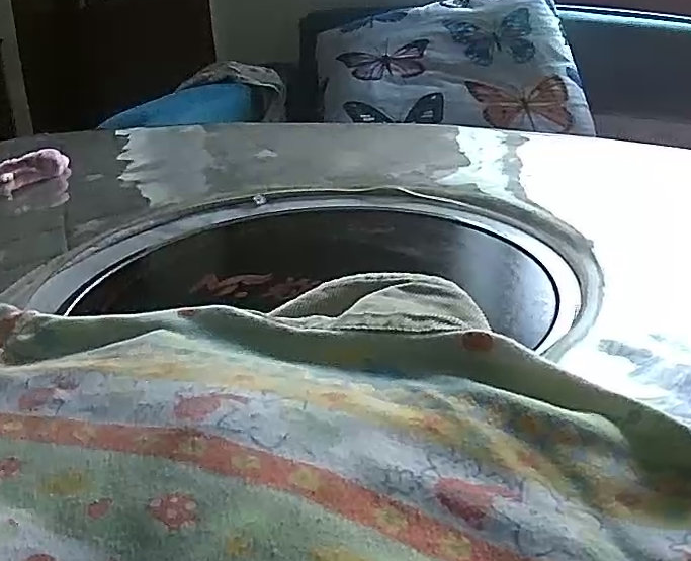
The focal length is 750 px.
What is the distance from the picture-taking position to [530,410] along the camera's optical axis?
0.668 ft

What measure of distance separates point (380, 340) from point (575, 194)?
0.880 ft

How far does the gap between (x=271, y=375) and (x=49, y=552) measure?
9.0 centimetres

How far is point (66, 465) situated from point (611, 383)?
18.2 centimetres

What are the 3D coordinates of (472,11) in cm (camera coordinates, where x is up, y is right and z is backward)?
(67.7, 30.8, -176.6)

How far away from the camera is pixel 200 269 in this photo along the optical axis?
1.290 ft

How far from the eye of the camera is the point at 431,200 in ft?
1.530

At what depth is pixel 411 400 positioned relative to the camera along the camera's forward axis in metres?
0.212

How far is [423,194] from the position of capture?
473 mm

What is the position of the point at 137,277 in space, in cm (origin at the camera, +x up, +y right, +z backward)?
(0.4, -11.1, -39.2)

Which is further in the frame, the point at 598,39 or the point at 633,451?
the point at 598,39

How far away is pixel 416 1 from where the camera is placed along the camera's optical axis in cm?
206.7

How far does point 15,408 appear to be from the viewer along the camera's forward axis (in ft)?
0.761

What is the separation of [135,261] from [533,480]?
0.291 m

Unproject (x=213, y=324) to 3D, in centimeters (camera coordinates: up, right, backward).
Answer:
(-1.6, -4.8, -27.3)

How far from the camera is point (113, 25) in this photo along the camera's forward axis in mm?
2707

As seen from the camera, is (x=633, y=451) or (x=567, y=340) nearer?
(x=633, y=451)

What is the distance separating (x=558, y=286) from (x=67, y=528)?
0.820 feet

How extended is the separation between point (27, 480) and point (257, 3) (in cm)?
225.6

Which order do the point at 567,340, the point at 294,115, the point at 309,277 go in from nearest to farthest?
the point at 567,340
the point at 309,277
the point at 294,115

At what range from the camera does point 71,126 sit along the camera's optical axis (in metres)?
2.859

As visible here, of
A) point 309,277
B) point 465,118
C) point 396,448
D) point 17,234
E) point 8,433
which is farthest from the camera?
point 465,118
